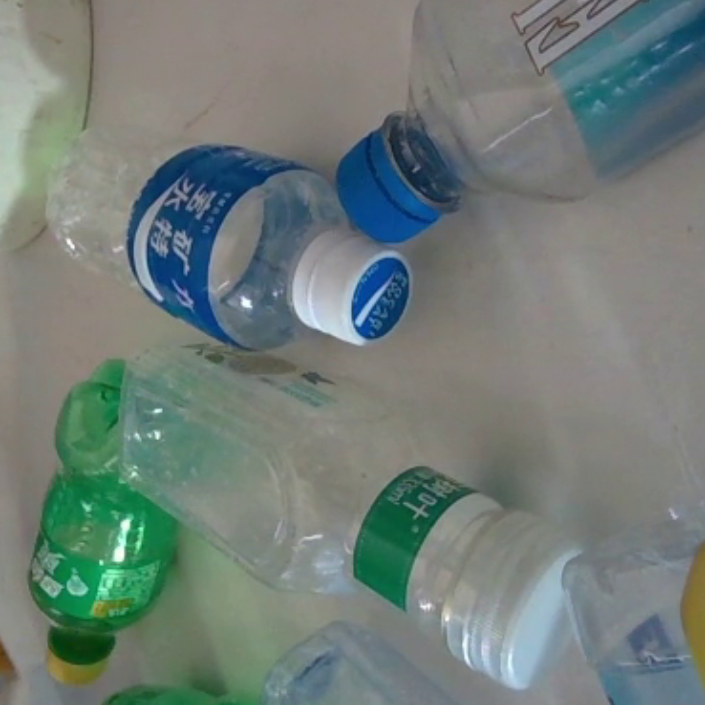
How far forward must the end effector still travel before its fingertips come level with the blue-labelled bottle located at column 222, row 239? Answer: 13.7 centimeters.
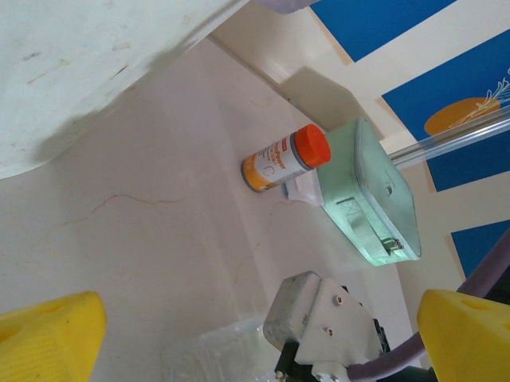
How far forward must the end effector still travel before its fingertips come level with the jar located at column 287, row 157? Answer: 28.6 centimeters.
